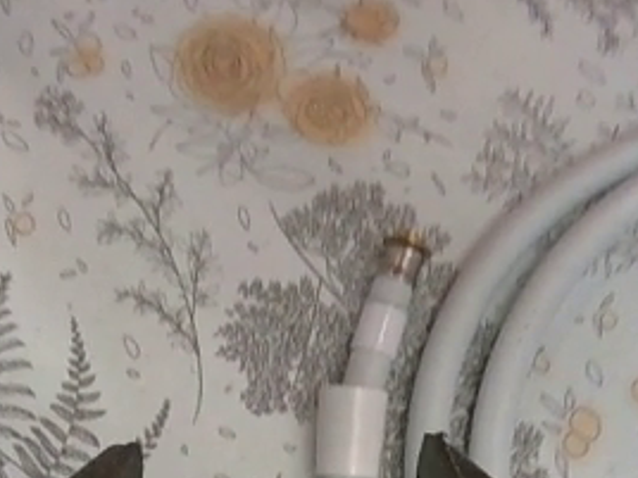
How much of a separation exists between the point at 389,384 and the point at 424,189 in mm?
71

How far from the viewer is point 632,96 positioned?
34.9cm

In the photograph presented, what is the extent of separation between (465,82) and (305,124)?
0.198 ft

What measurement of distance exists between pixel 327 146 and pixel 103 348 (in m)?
0.106

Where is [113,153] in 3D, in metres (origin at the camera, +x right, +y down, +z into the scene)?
(-0.073, -0.030, 0.335)

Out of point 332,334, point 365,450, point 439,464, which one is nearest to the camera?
point 439,464

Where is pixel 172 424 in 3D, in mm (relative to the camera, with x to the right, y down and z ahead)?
(-48, 61, 303)

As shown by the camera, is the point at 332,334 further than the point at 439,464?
Yes

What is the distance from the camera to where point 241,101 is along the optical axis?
0.343 metres

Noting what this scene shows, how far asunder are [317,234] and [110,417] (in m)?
0.094

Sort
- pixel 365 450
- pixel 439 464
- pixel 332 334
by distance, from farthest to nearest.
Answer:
pixel 332 334 > pixel 365 450 > pixel 439 464

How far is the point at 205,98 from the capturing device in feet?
1.125

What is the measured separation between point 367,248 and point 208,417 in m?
0.080

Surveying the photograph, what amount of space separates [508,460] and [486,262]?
65mm

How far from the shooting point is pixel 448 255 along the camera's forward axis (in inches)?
12.84

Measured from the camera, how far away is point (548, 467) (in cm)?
30.3

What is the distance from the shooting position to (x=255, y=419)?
0.999ft

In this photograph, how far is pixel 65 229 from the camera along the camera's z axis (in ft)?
1.065

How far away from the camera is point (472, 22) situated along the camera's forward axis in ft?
1.172

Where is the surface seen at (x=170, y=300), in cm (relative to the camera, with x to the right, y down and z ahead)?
(-5.1, 2.1, 31.7)

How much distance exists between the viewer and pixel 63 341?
31.1cm

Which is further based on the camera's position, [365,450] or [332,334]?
[332,334]
